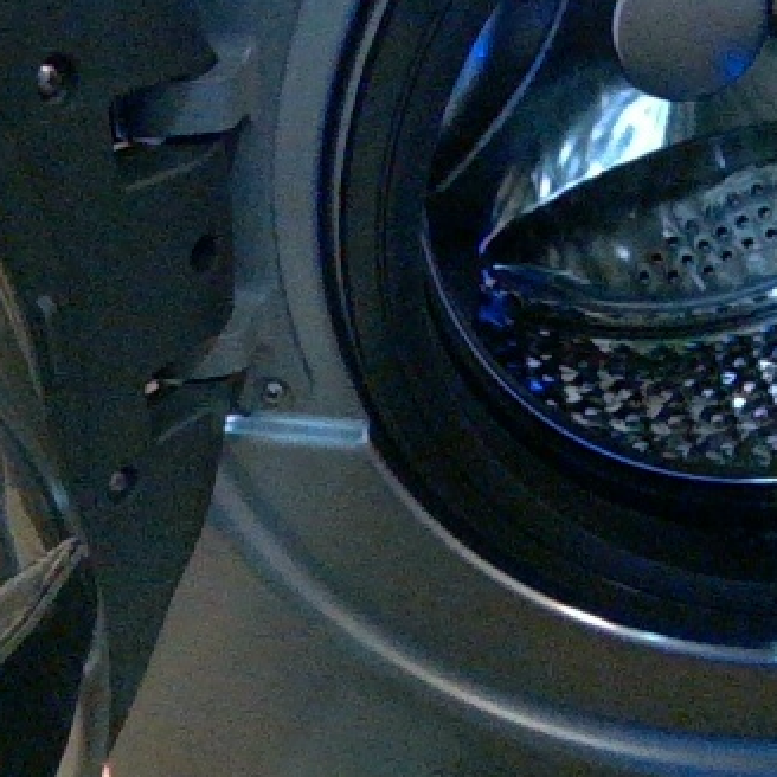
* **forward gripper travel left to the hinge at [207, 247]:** 204 mm
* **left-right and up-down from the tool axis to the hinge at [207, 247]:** Left: 65 mm; down: 40 mm
